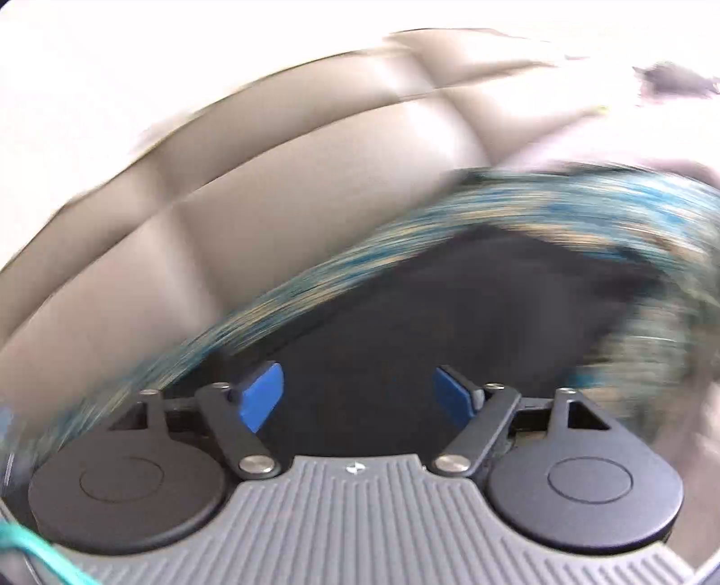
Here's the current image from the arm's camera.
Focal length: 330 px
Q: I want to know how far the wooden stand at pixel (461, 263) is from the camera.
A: I don't see a wooden stand.
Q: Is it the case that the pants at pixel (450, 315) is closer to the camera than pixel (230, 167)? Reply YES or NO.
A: YES
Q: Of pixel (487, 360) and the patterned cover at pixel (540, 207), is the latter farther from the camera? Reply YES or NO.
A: YES
